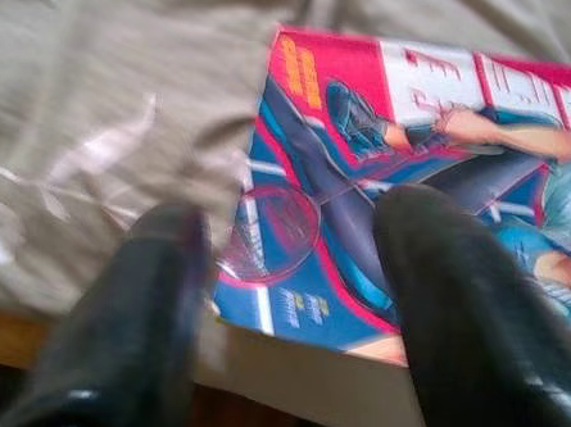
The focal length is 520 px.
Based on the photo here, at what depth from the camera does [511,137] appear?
0.226m

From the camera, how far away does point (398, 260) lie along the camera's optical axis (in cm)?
8.4

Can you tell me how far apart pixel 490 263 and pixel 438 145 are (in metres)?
0.163

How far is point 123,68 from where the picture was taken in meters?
0.265

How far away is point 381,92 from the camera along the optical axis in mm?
237

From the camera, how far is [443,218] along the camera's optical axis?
83 mm

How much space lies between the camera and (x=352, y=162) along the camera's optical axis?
22.1cm

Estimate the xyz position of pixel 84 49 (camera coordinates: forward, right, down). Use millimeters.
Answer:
(265, -109, -88)

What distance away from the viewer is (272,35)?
0.877 ft

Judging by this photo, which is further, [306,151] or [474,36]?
[474,36]

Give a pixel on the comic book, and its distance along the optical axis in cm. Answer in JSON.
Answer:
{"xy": [472, 199], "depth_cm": 21.2}

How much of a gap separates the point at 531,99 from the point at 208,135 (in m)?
0.156

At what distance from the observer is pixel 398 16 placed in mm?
266

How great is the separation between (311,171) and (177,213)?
0.454ft

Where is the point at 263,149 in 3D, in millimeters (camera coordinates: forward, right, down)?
(228, -10, -29)

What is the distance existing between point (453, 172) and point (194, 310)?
16.6cm

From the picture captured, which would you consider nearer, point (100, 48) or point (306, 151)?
point (306, 151)
